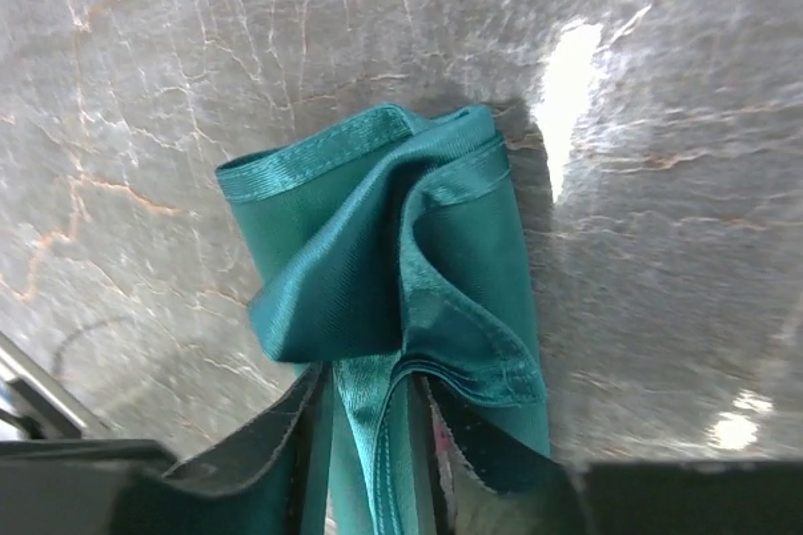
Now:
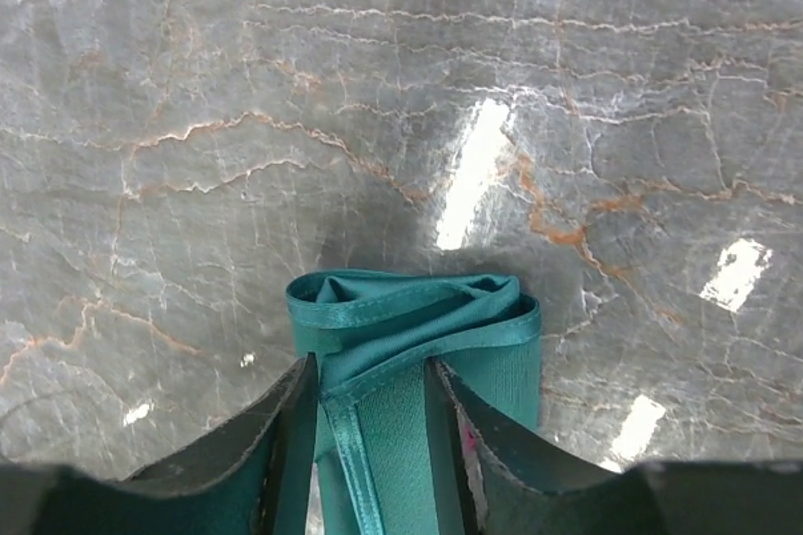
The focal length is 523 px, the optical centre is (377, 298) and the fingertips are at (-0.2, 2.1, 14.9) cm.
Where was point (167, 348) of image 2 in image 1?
[147, 215]
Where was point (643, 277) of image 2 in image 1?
out of view
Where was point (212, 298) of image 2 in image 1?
[175, 136]
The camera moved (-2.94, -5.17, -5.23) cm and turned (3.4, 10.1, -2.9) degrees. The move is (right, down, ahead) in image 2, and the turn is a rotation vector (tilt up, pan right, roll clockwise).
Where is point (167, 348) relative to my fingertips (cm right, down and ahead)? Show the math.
Same point in image 1: (147, 215)
Lens distortion: small
Corrected for the turn = (147, 215) rotated by (-3.4, -10.1, 2.9) degrees = (33, 225)
Parallax in x = 33 - 167 = -134 px
Pixels from centre = 33 - 377 = -344 px
Depth = (focal length × move right - pixels from centre × move ahead) / parallax = (523 × (-2.94) - (-344) × (-5.23)) / (-134) = (-1537.62 - 1799.12) / (-134) = -3336.74 / (-134) = 24.9 cm
Right of the camera = (x - centre x) × depth / focal length = (167 - 377) × 24.9 / 523 = -10.0 cm
Down from the camera = (y - centre y) × depth / focal length = (348 - 298) × 24.9 / 523 = 2.4 cm
Offset = (right, down, depth) - fingertips = (-10.0, 2.4, 24.9) - (-0.2, 2.1, 14.9) = (-9.8, 0.3, 10.0) cm
Would closing now pinch that exact spot? no
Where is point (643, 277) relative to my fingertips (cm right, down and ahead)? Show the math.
Same point in image 1: out of view, so can't triangulate
Depth by eye ≈ 14.5 cm
Right of the camera = (x - centre x) × depth / focal length = (643 - 377) × 14.5 / 523 = 7.4 cm
Down from the camera = (y - centre y) × depth / focal length = (277 - 298) × 14.5 / 523 = -0.6 cm
Offset = (right, down, depth) - fingertips = (7.4, -0.6, 14.5) - (-0.2, 2.1, 14.9) = (7.6, -2.7, -0.4) cm
Would closing now pinch that exact spot? no
